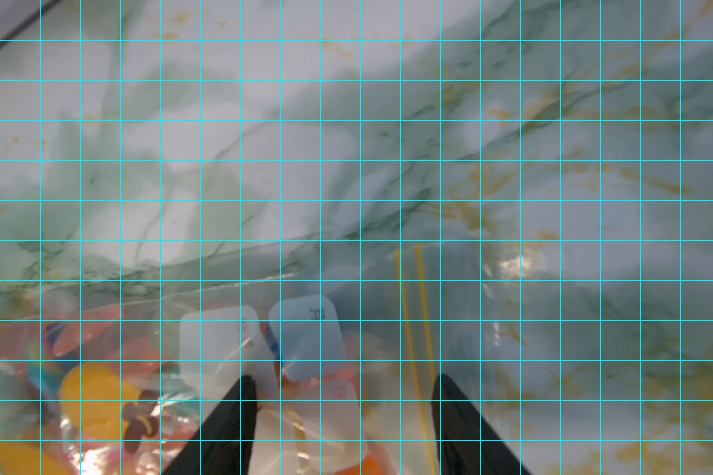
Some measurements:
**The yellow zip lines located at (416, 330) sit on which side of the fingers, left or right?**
Right.

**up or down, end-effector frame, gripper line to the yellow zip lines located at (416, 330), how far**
Up by 0.6in.

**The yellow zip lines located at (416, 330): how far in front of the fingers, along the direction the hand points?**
0.3in.

